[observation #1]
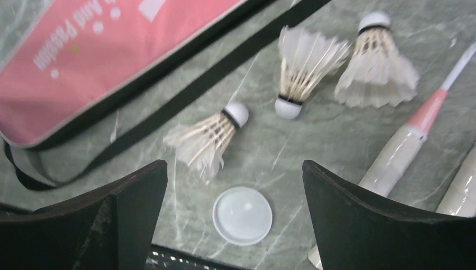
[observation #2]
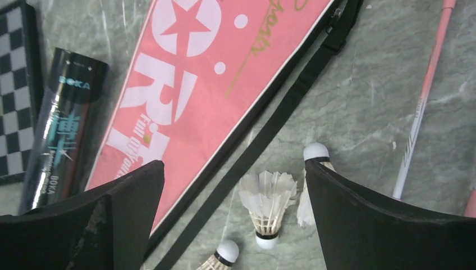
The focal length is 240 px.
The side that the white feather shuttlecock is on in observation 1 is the right.
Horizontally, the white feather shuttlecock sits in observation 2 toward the right.
